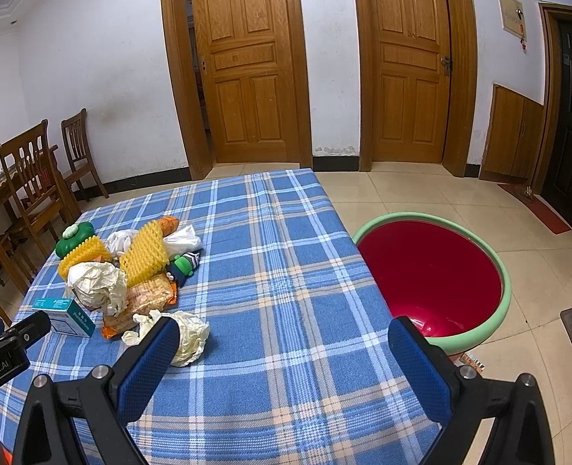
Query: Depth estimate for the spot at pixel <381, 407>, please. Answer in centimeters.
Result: around 14.4 cm
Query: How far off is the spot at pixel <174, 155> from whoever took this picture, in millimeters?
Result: around 1865 mm
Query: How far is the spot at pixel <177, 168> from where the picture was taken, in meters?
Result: around 1.930 m
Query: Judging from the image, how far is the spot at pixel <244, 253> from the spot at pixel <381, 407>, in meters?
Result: around 0.229 m
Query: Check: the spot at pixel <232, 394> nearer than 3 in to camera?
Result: no
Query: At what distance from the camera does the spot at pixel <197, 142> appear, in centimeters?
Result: around 187.6 cm
